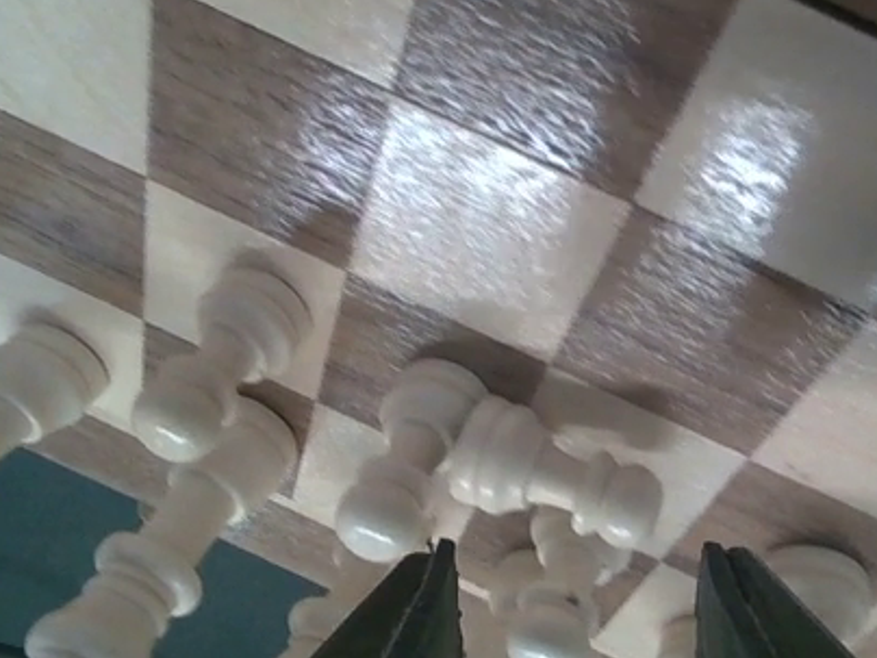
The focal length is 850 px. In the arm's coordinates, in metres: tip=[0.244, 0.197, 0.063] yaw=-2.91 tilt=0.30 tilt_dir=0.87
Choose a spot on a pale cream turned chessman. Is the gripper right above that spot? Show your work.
Pale cream turned chessman: pixel (87, 650)
Going straight down, the gripper lands at: (611, 472)
Gap right in the image ~ -0.061 m
Gap up in the image ~ -0.016 m
Image right, in the arm's axes = (cos(yaw), sin(yaw)) = (cos(-2.91), sin(-2.91)) = (-0.973, -0.230)
Image up, in the arm's axes = (-sin(yaw), cos(yaw)) = (0.230, -0.973)
Move = gap right * image right + gap up * image up = -0.061 * (-0.973, -0.230) + (-0.016) * (0.230, -0.973) = (0.056, 0.030) m
Goal = tip + move = (0.244, 0.197) + (0.056, 0.030) = (0.300, 0.227) m
Distance to move = sqrt(0.056**2 + 0.030**2) = 0.064 m
Lined up (within 0.02 m)? 0.064 >= 0.02, so no
